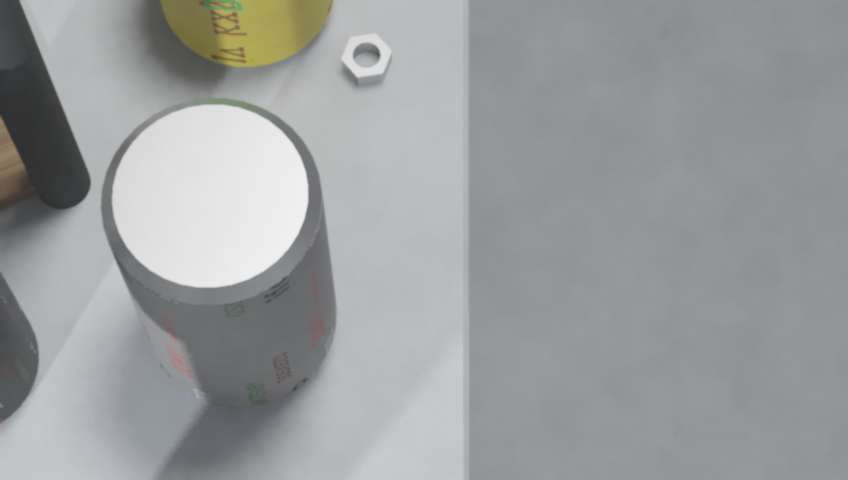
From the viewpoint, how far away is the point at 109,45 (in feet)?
2.589

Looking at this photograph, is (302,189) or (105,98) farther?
(105,98)

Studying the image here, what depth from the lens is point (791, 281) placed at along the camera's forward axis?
1736 millimetres

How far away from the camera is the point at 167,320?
0.657 m

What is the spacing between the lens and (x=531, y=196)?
176.1cm

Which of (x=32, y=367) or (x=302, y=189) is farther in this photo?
(x=32, y=367)

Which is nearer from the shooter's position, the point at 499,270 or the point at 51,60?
the point at 51,60

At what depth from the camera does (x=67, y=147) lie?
72.7 centimetres

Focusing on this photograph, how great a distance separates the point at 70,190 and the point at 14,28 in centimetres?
12.6

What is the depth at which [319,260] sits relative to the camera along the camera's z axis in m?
0.662

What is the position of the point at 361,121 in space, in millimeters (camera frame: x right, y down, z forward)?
(-23, -43, 779)

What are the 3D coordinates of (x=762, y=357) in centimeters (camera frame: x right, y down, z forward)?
(26.9, 9.3, 171.4)

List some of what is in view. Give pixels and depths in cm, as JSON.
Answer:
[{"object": "nut", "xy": [362, 47], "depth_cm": 78.4}]

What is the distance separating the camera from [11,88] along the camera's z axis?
2.189ft

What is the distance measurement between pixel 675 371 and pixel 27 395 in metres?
1.030

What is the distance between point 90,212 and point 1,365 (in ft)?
0.287

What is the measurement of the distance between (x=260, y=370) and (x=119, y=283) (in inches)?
3.25

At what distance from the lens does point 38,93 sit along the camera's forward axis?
0.679m
